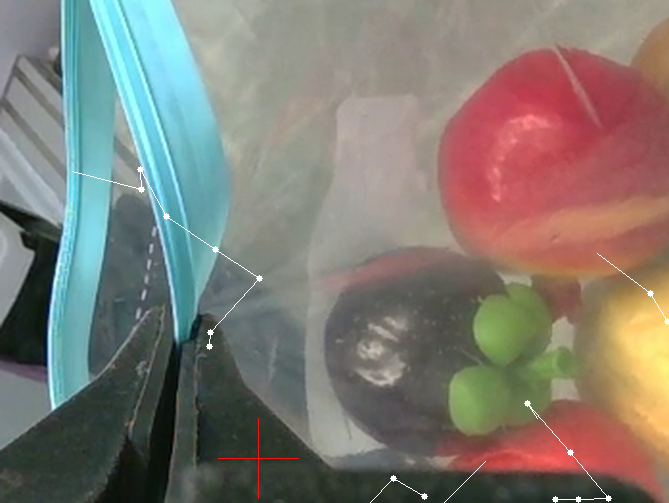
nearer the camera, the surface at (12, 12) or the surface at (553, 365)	surface at (553, 365)
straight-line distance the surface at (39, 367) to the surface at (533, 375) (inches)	9.7
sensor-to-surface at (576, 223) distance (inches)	10.2
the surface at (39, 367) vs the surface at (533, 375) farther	surface at (39, 367)
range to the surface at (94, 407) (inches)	3.7
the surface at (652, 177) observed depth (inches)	10.3
